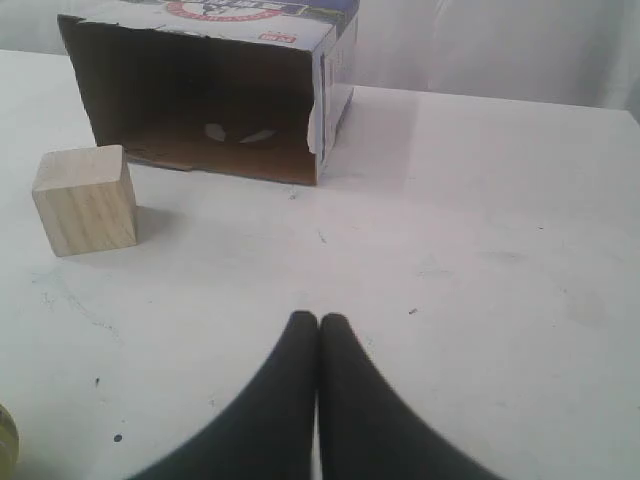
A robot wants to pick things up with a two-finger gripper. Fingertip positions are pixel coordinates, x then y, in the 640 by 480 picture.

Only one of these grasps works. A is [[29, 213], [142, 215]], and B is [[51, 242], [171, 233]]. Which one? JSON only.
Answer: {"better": "A", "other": "misses"}

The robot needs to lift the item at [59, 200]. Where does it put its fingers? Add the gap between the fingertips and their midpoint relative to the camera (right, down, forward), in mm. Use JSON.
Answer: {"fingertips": [[33, 206], [145, 192]], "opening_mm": 84, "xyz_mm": [-184, -16, 401]}

